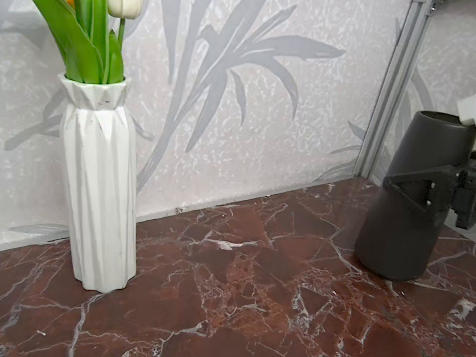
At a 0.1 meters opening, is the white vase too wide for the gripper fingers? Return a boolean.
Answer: False
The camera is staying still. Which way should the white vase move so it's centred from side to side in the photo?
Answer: right
